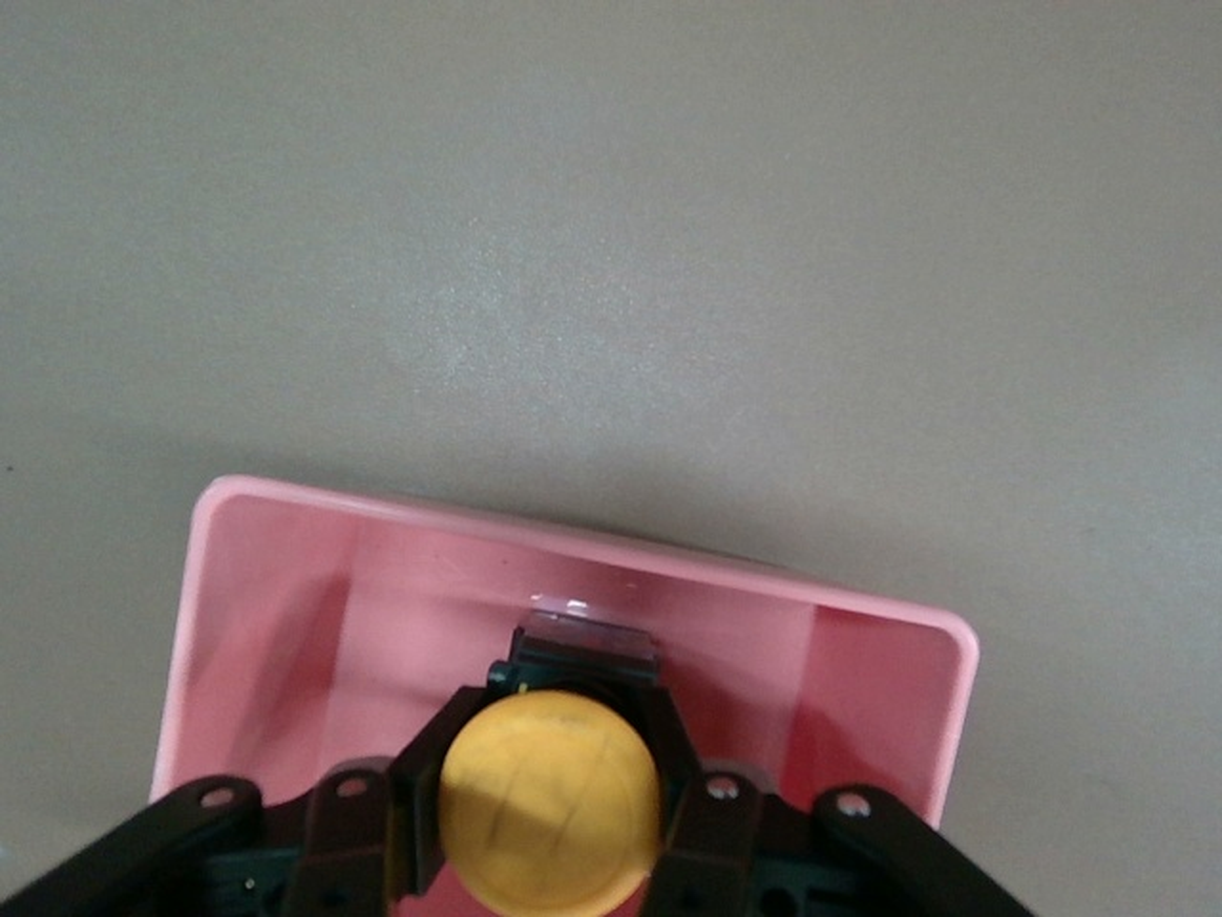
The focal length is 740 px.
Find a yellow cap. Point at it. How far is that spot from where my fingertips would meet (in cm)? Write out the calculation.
Where the fingertips would meet: at (567, 730), depth: about 16.4 cm
Yellow cap: at (548, 822), depth: about 12.2 cm
Ahead = object depth - fingertip depth = 12.2 - 16.4 = -4.2 cm
Right of the fingertips: about 0.0 cm
Down from the fingertips: about 0.0 cm
Total distance = sqrt(ahead^2 + right^2 + down^2) = sqrt((-4.2)^2 + 0.0^2 + 0.0^2) = 4.2 cm
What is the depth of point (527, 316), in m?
0.200
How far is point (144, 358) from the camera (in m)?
0.199
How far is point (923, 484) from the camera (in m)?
0.204
